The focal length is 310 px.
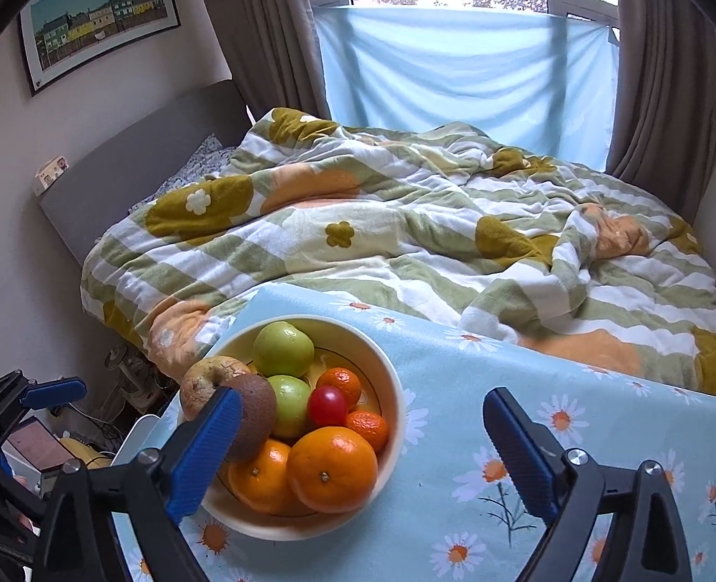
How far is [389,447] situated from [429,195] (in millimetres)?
678

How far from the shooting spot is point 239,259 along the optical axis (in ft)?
2.280

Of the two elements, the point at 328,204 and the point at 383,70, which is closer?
the point at 328,204

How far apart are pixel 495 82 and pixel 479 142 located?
39.1cm

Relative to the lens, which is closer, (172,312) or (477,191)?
(172,312)

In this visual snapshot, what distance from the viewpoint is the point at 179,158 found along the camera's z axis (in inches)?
42.62

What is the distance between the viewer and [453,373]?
26.6cm

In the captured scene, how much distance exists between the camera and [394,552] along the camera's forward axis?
167mm

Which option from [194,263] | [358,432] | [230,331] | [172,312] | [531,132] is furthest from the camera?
[531,132]

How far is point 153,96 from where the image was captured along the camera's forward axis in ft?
3.044

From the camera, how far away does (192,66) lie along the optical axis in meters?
1.037

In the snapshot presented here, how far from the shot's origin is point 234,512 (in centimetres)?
18.0

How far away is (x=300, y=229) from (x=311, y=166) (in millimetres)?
212

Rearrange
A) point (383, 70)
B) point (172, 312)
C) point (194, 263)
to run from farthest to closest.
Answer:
1. point (383, 70)
2. point (194, 263)
3. point (172, 312)

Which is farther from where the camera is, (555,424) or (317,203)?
(317,203)

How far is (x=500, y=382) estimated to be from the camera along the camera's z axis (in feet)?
0.823

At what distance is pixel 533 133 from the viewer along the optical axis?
3.507 ft

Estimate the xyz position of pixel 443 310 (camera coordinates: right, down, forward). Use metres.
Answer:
(0.145, 0.032, 0.514)

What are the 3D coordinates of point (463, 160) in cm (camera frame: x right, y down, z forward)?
(33.2, -41.8, 88.1)

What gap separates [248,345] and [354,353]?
0.109 meters

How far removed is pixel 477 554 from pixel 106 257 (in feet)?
3.452

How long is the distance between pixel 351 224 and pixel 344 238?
37mm

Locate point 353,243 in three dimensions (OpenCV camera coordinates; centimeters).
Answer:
(-1.0, -10.5, 68.2)
